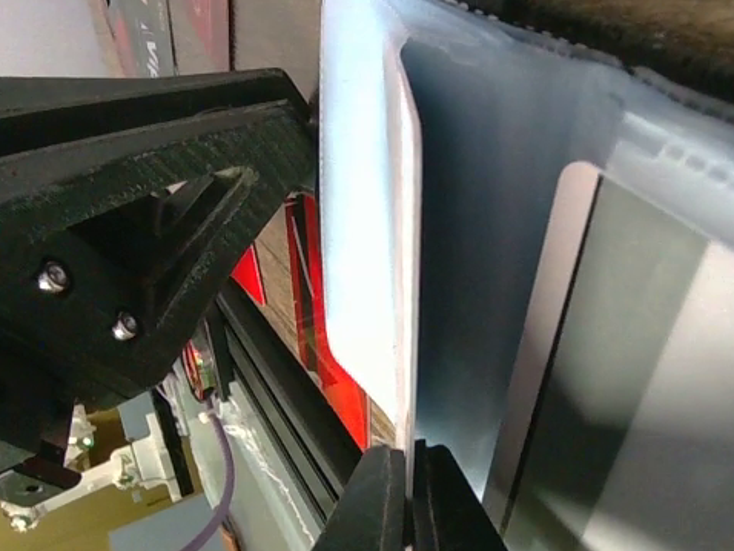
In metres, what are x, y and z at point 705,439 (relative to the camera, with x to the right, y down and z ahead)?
(0.040, 0.020, 0.069)

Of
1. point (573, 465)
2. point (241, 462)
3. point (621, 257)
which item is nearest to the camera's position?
point (621, 257)

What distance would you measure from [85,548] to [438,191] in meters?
4.57

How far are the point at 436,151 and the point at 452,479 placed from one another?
52mm

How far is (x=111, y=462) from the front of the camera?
1347 mm

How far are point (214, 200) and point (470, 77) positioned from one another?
8.4cm

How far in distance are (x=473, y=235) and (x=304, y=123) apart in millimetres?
57

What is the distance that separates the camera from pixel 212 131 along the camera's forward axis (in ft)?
0.42

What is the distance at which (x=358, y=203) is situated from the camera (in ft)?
0.41

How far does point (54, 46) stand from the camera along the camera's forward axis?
0.60 metres

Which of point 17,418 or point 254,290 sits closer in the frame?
point 17,418

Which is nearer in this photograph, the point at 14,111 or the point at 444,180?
the point at 444,180

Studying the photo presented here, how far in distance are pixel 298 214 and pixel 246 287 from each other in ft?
0.32

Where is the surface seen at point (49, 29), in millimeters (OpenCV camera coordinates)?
(-310, -241, 594)

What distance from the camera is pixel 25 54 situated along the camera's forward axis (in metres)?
0.59

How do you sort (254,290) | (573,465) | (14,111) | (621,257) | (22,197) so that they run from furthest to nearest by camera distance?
(254,290)
(14,111)
(22,197)
(573,465)
(621,257)

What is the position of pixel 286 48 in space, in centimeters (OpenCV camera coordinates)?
(-2.1, -5.9, 15.4)

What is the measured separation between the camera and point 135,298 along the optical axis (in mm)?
152

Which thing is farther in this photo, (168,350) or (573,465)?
(168,350)

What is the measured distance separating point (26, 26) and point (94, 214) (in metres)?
0.58

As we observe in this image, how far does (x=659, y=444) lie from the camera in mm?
75

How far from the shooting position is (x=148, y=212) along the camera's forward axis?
17.2 centimetres

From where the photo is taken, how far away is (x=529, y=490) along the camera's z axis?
4.15 inches
